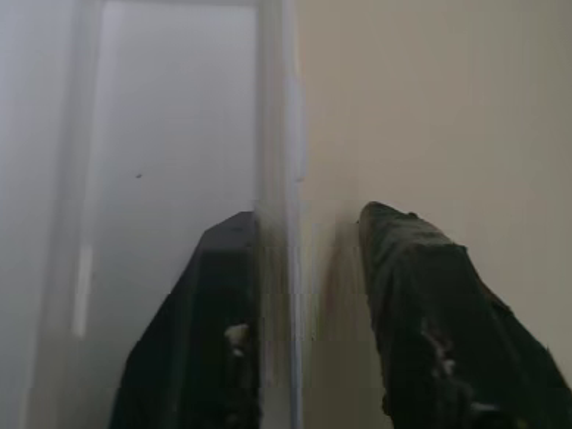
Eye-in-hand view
Q1. Need the closer of the spot at x=177, y=177 and the spot at x=253, y=288 to the camera. Return JSON.
A1. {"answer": "spot at x=253, y=288"}

Q2. Range to the spot at x=321, y=8 in cm? Return JSON.
A2. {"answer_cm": 12.0}

Q3. Let me know the depth of the spot at x=421, y=294. I need it in cm. Return JSON.
A3. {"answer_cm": 7.3}

Q4. How far off is the spot at x=528, y=266 from whoever took this picture in cm? Return JSON.
A4. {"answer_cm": 11.0}

Q5. Depth estimate for the spot at x=59, y=207, please. I need it in cm. Return JSON.
A5. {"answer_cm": 10.1}

Q6. depth of the spot at x=224, y=25
I need it in cm. Return JSON.
A6. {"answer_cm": 11.7}

